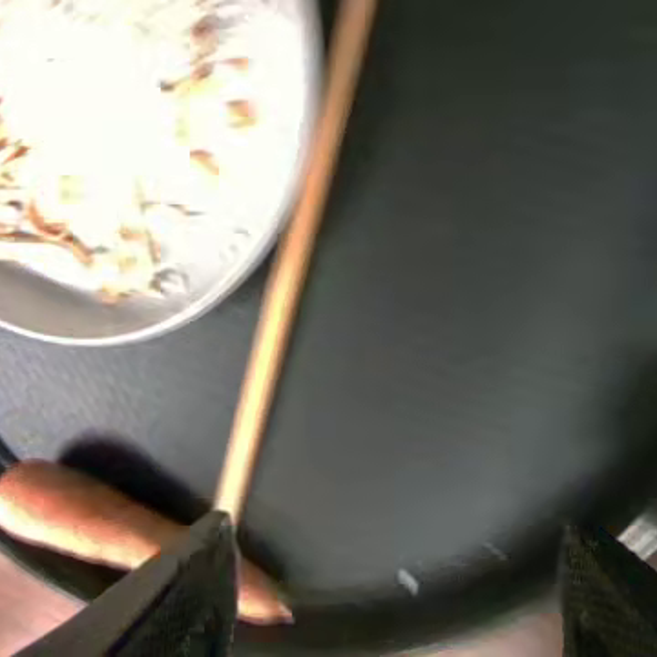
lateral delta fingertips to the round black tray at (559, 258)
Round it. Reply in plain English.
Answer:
For the round black tray: 6 cm to the right.
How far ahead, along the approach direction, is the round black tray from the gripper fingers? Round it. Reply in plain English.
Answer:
12 cm or so.
